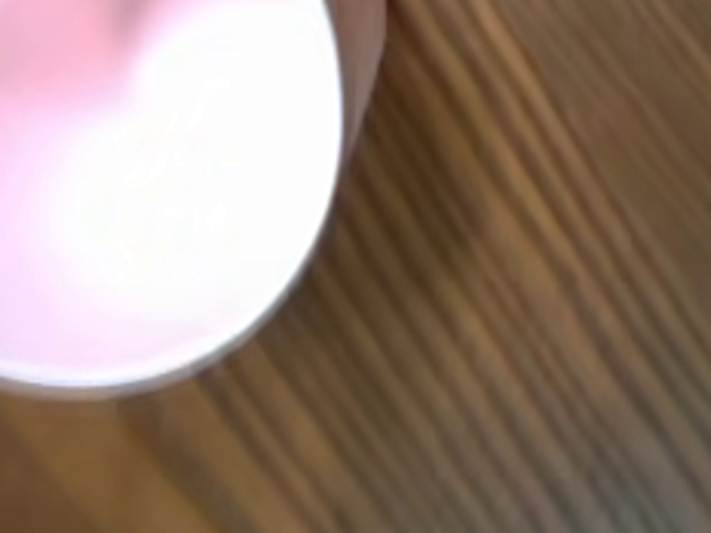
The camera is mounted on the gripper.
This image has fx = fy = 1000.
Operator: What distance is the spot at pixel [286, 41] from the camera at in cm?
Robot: around 19.7 centimetres
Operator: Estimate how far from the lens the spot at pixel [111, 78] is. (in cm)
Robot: around 19.9 centimetres
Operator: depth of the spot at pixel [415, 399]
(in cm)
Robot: around 22.0 centimetres
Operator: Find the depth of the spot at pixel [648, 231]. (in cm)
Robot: around 19.5 centimetres
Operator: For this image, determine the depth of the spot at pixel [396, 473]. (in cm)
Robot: around 22.7 centimetres
